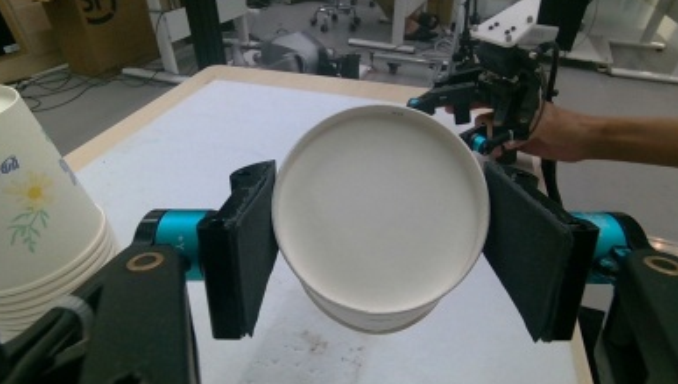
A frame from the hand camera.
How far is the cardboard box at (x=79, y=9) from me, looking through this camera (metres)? About 1.993 metres
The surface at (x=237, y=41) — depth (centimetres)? About 262.2 centimetres
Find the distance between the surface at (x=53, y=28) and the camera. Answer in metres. About 2.138 metres
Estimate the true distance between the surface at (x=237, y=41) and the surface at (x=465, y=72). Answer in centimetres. About 254.5 centimetres
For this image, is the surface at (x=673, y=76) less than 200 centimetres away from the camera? No
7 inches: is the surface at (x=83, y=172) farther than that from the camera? Yes
